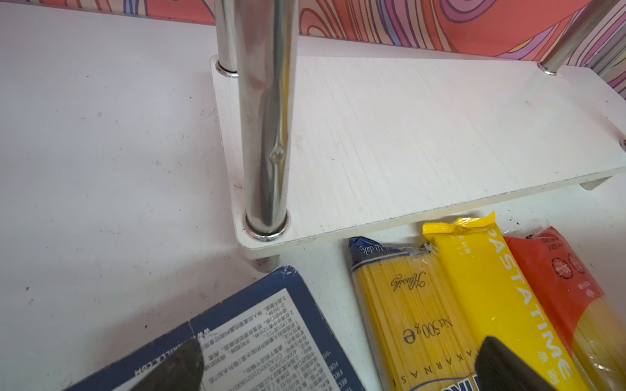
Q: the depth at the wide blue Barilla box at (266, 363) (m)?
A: Approx. 0.139m
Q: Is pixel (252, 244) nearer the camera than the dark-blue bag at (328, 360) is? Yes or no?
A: No
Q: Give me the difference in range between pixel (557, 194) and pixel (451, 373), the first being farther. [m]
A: Approx. 0.163m
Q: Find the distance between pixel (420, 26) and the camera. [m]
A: Approx. 0.513m
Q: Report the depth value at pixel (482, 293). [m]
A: Approx. 0.228m
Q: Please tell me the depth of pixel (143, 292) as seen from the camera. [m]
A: Approx. 0.217m
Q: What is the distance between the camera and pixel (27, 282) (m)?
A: Approx. 0.212m
